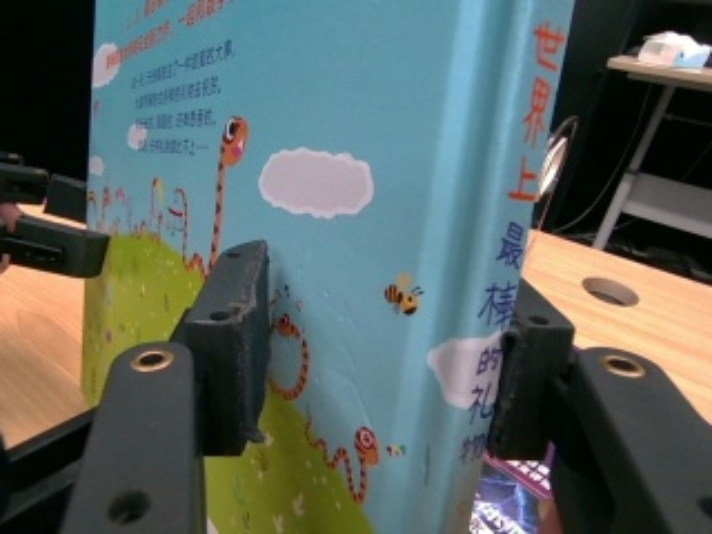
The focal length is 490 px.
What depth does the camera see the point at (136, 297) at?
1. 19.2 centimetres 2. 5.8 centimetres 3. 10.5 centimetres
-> 1.
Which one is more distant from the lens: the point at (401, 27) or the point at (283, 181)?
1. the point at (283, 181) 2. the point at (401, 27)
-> 1.
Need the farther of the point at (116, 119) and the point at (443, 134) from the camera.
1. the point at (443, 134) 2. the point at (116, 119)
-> 2.
